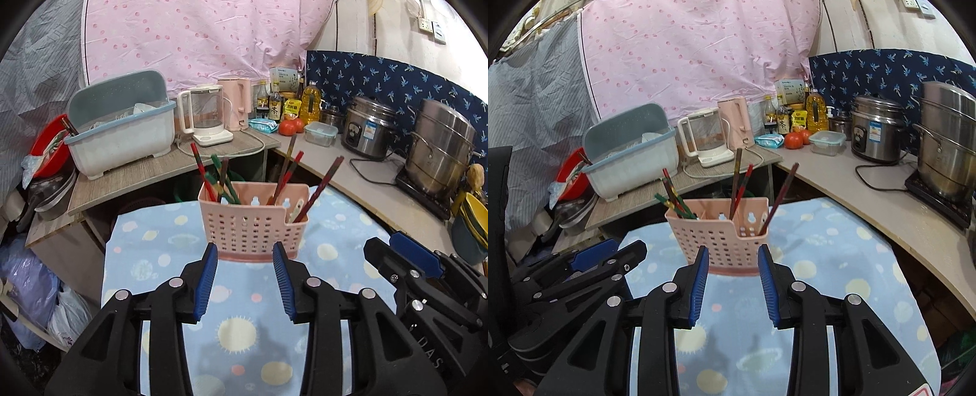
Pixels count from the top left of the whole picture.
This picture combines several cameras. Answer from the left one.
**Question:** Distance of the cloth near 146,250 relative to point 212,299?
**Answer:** The straight-line distance between point 212,299 and the cloth near 146,250 is 7.5 inches.

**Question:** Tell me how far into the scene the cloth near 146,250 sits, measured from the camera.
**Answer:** The cloth near 146,250 is at a depth of 14.7 inches.

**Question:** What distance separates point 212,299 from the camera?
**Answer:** The camera sees point 212,299 at a depth of 11.7 inches.

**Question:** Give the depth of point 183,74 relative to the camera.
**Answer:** Point 183,74 appears at a camera distance of 27.3 inches.

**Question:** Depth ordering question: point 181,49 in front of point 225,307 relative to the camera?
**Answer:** No

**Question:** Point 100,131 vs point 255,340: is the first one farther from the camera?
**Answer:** Yes

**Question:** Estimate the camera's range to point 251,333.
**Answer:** The range from the camera to point 251,333 is 9.7 inches.

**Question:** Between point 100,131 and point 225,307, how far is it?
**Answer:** distance from point 225,307 to point 100,131 is roughly 22.4 inches

